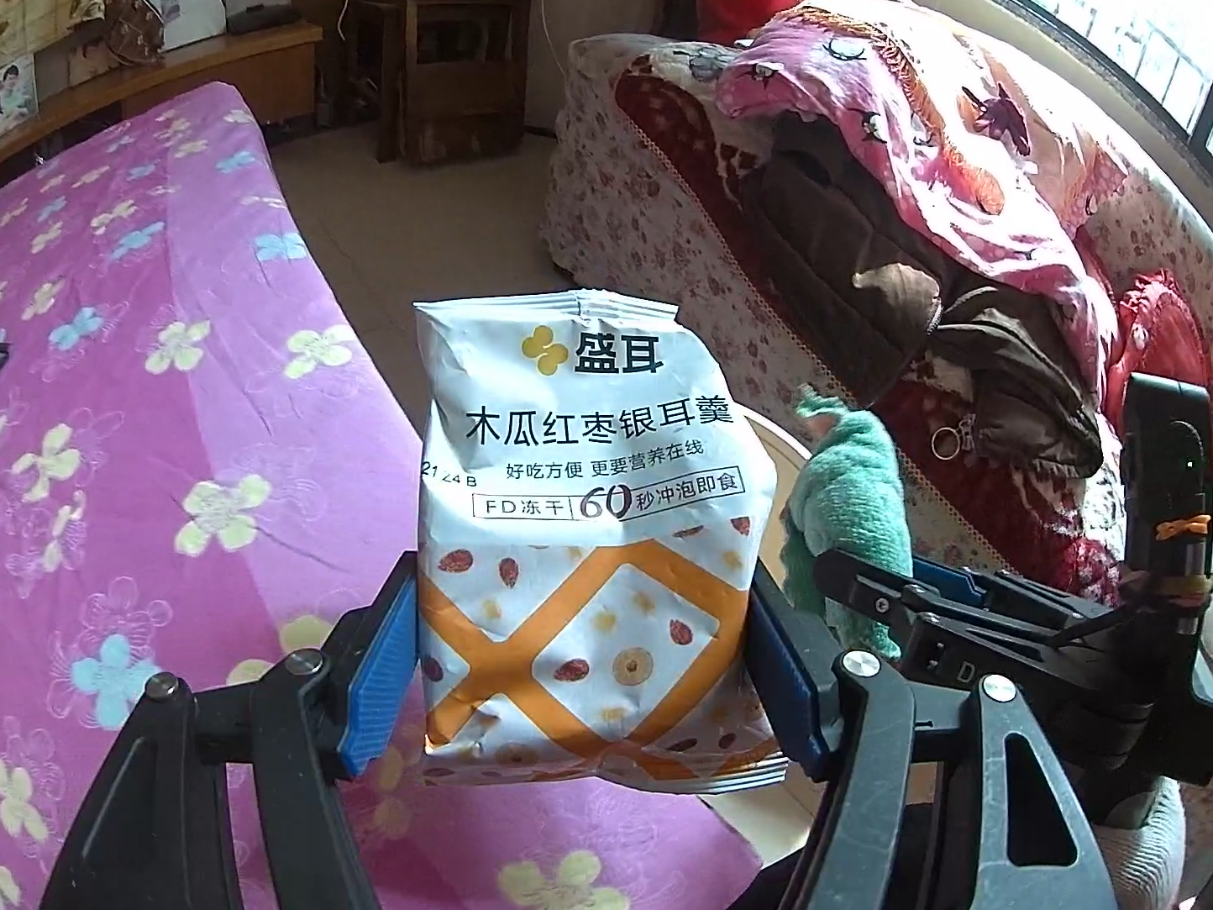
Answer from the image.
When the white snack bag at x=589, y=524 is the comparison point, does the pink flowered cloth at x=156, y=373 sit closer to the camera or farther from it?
farther

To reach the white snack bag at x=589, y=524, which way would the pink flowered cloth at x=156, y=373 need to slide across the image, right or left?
right

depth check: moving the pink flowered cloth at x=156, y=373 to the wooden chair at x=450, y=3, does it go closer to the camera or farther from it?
farther

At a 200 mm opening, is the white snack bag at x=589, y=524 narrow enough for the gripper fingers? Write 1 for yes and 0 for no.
1

